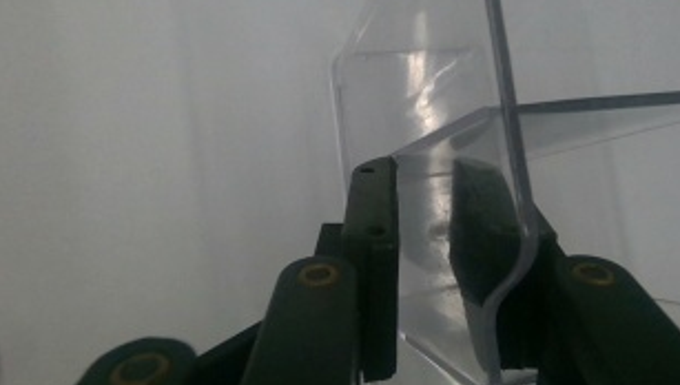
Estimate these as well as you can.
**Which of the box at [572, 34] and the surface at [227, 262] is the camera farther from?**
box at [572, 34]

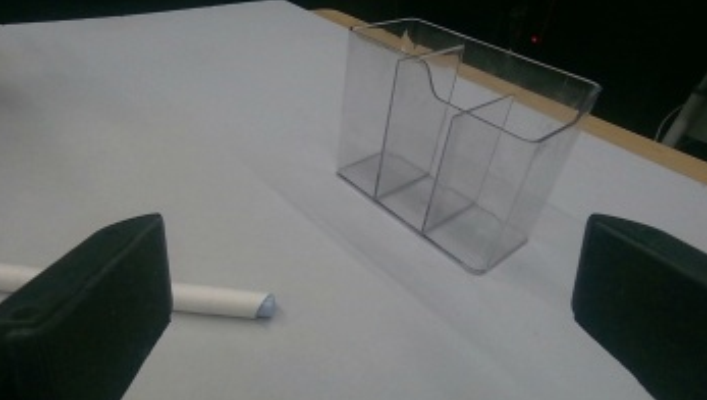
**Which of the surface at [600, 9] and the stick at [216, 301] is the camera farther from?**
surface at [600, 9]

